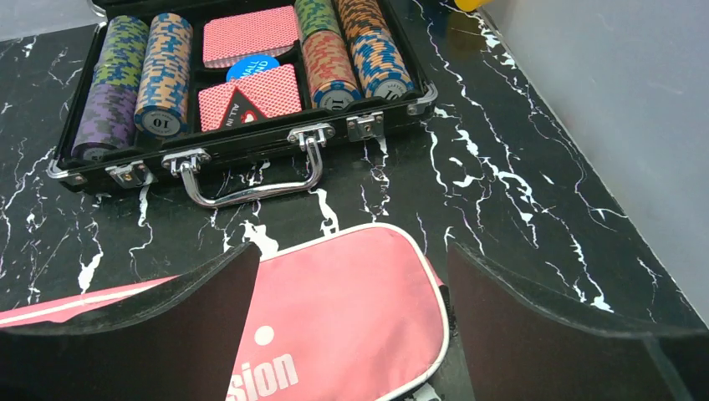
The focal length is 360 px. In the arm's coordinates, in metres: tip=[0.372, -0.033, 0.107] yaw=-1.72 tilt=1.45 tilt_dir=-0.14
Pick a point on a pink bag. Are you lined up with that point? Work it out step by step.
Pink bag: at (345, 337)
Spot straight below the gripper: (361, 299)
Gap right in the image ≈ -0.008 m
Gap up in the image ≈ -0.020 m
Image right, in the arm's axes = (cos(yaw), sin(yaw)) = (cos(-1.72), sin(-1.72)) = (-0.149, -0.989)
Image up, in the arm's axes = (-sin(yaw), cos(yaw)) = (0.989, -0.149)
Move = gap right · image right + gap up · image up = -0.008 · (-0.149, -0.989) + (-0.020) · (0.989, -0.149) = (-0.019, 0.011) m
Goal = tip + move = (0.372, -0.033) + (-0.019, 0.011) = (0.353, -0.022) m
Distance to move = √((-0.019)² + 0.011²) = 0.022 m
Lined up (within 0.02 m)? 0.022 ≥ 0.02, so no
